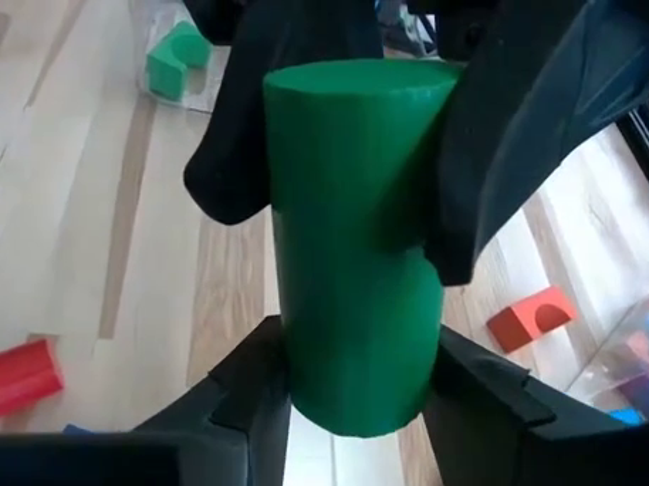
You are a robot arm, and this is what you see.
Lining up the fingers on the green cylinder seen at 352,108 means moving them 0.6cm to the left and 5.3cm up.
The off-center distance of the red cylinder seen at 2,382 from the gripper centerline is 15.3cm to the left.
Relative to the camera, the red cylinder seen at 2,382 sits at a depth of 21.1cm.
